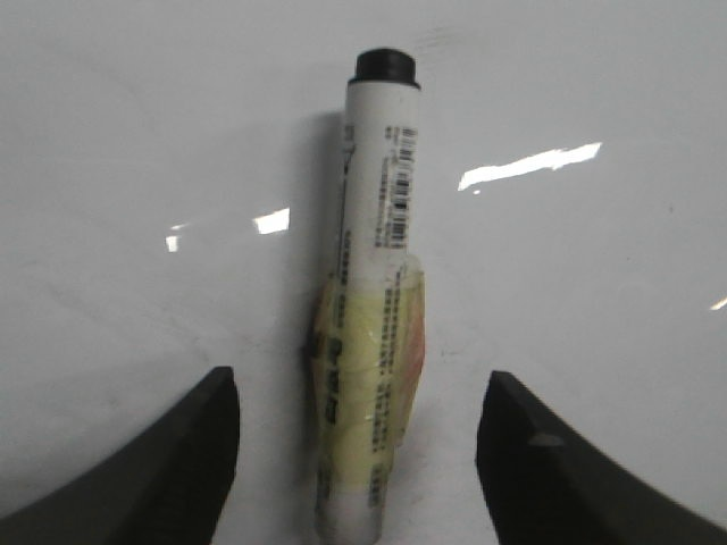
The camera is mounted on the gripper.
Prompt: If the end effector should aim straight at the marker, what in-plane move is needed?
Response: Right: 0.1 inches, up: 0.7 inches.

